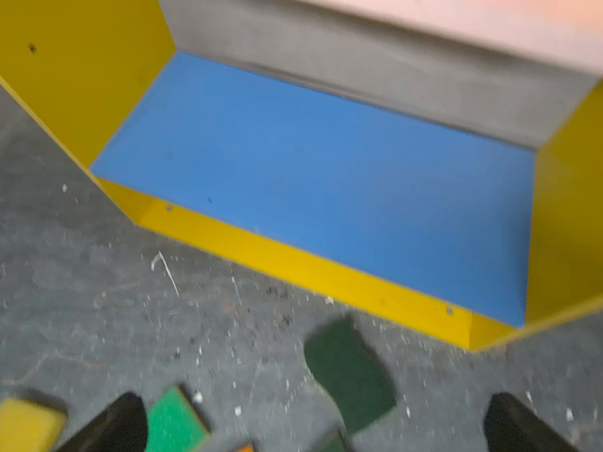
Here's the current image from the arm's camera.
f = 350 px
To reach the green sponge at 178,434, the blue board at 394,195 would have to move horizontally in the image, toward the left.
the on-screen vertical direction for getting the green sponge to the blue board at 394,195 is up
